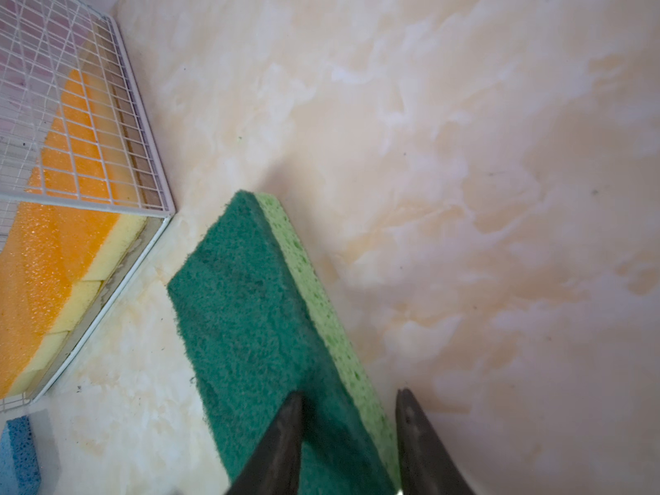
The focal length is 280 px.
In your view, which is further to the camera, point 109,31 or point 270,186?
point 109,31

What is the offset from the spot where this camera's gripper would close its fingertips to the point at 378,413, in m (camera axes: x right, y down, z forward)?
(0.012, 0.004, 0.002)

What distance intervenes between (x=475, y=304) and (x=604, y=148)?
2.05 inches

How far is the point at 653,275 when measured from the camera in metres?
0.062

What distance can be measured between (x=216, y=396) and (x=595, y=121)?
157mm

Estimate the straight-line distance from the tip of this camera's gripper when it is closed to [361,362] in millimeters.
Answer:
16

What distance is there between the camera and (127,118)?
20.1cm

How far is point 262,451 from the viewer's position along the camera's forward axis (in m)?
0.069

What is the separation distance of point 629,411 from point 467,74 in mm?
100

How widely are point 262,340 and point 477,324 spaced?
0.245ft

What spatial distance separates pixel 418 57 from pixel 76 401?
1.175 feet

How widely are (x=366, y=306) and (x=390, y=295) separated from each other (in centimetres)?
1.1

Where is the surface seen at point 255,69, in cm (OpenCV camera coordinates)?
(-3.8, -8.7, 14.8)

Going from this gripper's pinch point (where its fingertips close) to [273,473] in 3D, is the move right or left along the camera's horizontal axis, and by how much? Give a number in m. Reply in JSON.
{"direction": "left", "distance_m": 0.018}

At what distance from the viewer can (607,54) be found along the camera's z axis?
6.9 centimetres

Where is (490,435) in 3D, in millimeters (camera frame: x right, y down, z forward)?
(49, 54, 80)

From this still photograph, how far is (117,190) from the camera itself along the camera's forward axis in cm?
16.5

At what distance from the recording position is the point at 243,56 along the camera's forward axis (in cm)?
15.4

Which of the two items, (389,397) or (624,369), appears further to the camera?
(389,397)

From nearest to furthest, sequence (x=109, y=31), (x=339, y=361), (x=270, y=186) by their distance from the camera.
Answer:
(x=339, y=361) < (x=270, y=186) < (x=109, y=31)

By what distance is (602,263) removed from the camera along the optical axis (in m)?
0.068

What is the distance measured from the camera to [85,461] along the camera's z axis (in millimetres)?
245

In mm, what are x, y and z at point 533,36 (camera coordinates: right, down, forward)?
(61, -59, 79)

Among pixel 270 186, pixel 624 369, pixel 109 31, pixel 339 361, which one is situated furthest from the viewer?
pixel 109 31

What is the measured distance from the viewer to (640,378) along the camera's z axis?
0.063 m

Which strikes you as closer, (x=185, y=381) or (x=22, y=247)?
(x=185, y=381)

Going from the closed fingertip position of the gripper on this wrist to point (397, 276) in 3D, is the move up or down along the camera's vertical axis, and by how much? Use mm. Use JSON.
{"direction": "up", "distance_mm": 41}
